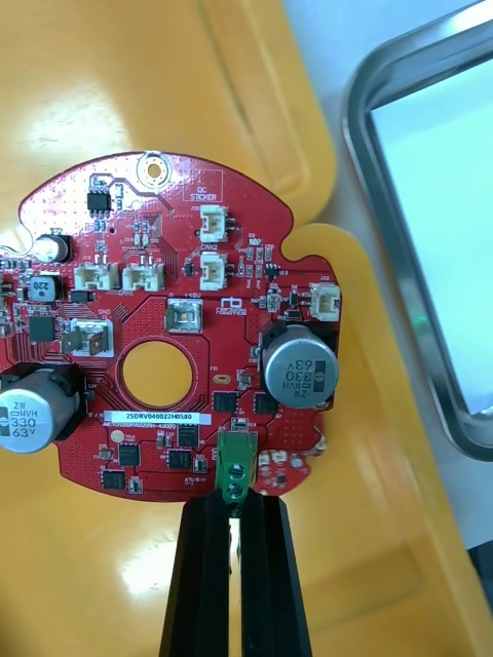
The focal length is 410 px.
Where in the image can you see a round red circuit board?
[174, 338]

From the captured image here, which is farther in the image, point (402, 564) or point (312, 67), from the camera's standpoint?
point (402, 564)

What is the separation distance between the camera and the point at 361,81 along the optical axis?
8.25 inches

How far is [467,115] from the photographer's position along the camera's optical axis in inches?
9.52

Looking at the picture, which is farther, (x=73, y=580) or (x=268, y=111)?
(x=73, y=580)

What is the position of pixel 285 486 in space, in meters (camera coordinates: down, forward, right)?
(0.109, 0.263, 0.032)

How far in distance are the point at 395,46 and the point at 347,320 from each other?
0.474ft

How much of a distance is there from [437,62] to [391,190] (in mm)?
71

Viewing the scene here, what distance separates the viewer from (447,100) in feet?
0.786

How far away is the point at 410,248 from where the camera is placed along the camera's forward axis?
0.254 m

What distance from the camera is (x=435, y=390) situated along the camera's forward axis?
0.244 m

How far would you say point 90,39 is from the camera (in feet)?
0.740

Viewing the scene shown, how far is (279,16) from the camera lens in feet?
0.552

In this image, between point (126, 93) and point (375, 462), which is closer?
point (126, 93)

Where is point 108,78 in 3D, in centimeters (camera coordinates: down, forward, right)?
(-13.8, 22.9, -7.4)

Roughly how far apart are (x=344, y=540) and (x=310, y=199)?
242 mm

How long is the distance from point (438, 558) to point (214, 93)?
295mm

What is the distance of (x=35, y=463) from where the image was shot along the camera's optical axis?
0.873 feet
